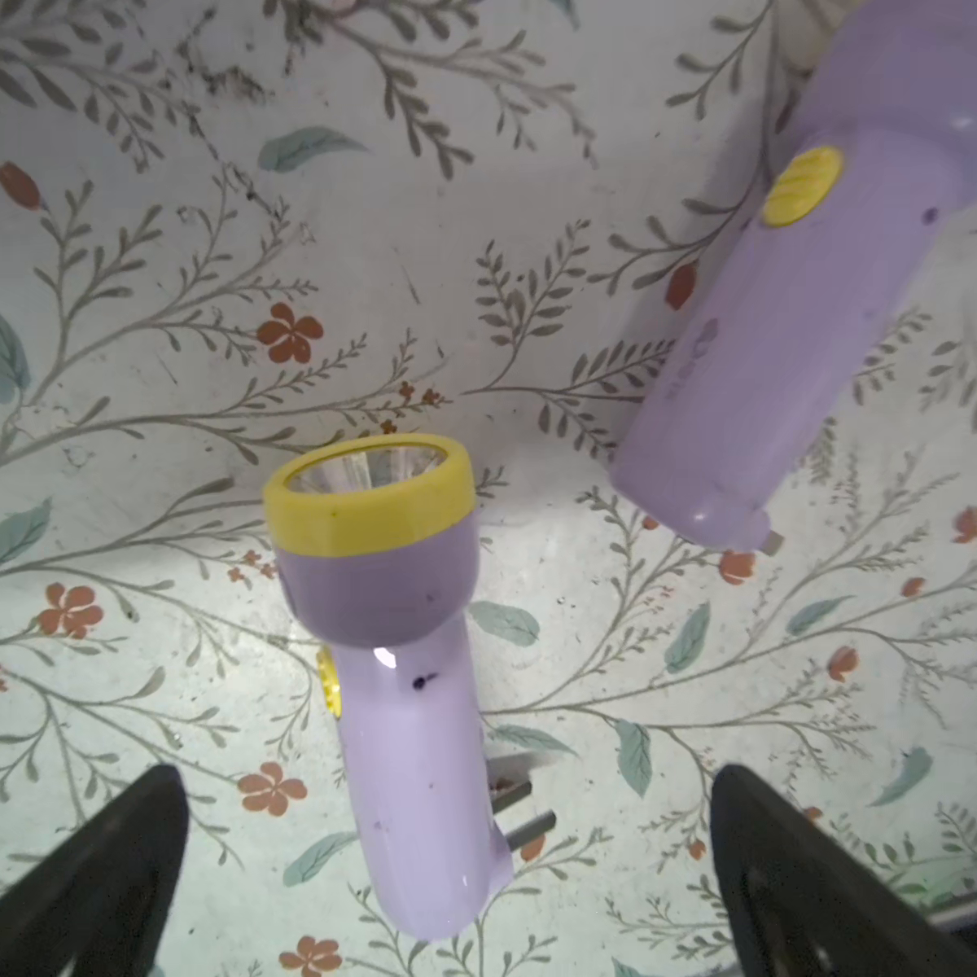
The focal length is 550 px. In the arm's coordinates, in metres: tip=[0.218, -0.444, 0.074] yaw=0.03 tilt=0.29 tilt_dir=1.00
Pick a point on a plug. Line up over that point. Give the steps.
Plug: at (530, 831)
Going straight down, the gripper lands at: (436, 697)
Gap right in the image ≈ 0.034 m
Gap up in the image ≈ -0.071 m
Image right, in the arm's axes = (cos(yaw), sin(yaw)) = (cos(0.03), sin(0.03)) = (1.000, 0.030)
Image up, in the arm's axes = (-sin(yaw), cos(yaw)) = (-0.030, 1.000)
Move = gap right × image right + gap up × image up = 0.034 × (1.000, 0.030) + (-0.071) × (-0.030, 1.000) = (0.036, -0.070) m
New position = tip + move = (0.218, -0.444) + (0.036, -0.070) = (0.254, -0.514) m
Distance to move = √(0.036² + (-0.070)²) = 0.079 m
Lined up to begin with (within 0.02 m)? 0.079 ≥ 0.02, so no
